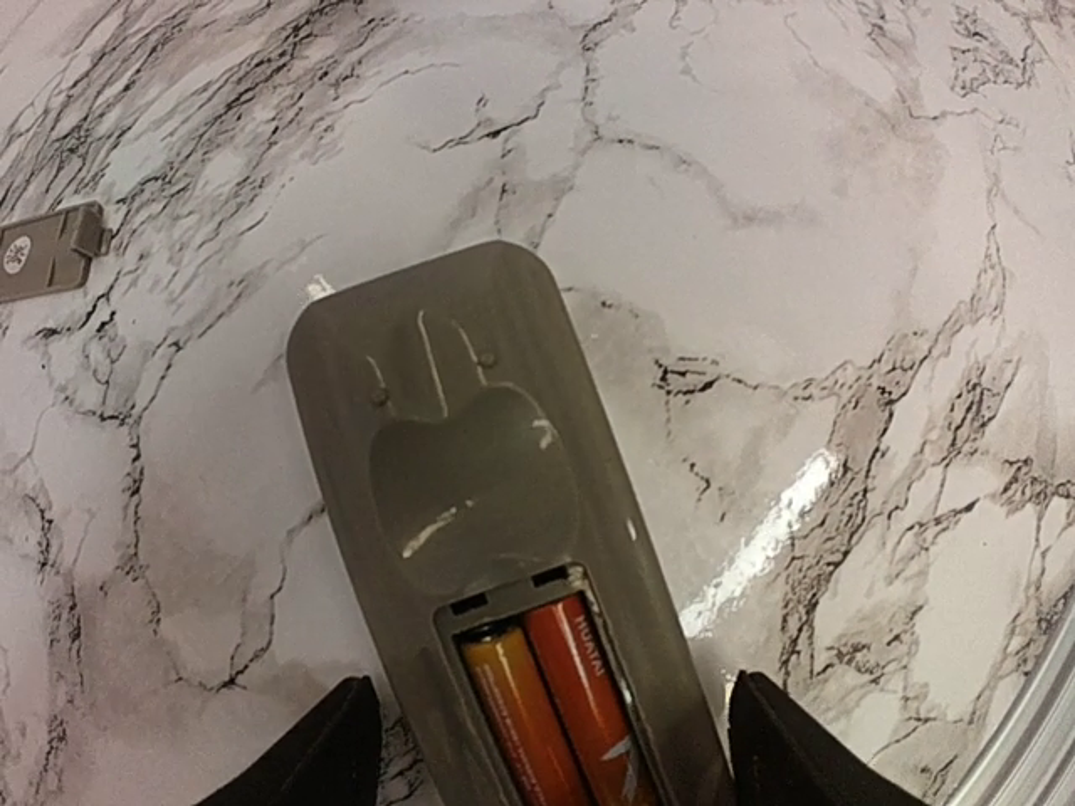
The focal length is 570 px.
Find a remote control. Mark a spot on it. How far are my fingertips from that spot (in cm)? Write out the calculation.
Where the fingertips would meet: pixel (553, 709), depth ≈ 9.3 cm
Remote control: pixel (479, 471), depth ≈ 8.4 cm
Ahead = object depth - fingertip depth = 8.4 - 9.3 = -0.9 cm
Right of the fingertips ≈ -1.1 cm
Down from the fingertips ≈ -4.5 cm
Total distance = sqrt(ahead^2 + right^2 + down^2) = sqrt((-0.9)^2 + (-1.1)^2 + (-4.5)^2) = 4.7 cm
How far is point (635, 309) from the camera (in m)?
0.111
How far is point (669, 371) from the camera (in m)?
0.110
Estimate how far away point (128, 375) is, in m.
0.103
